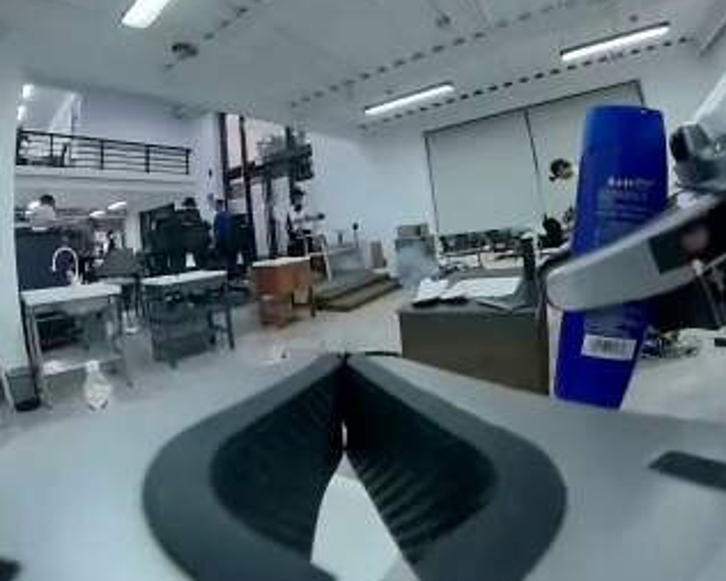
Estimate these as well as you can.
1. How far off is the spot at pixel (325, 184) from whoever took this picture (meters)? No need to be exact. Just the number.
5.2
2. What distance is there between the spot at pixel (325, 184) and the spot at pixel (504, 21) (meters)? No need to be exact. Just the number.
3.4
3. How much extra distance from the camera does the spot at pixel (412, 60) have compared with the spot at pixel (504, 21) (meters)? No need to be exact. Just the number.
0.6
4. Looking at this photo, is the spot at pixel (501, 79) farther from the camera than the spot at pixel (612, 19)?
yes
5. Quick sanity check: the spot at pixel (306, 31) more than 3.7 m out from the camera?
no
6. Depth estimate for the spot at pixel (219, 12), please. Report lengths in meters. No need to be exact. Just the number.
1.9
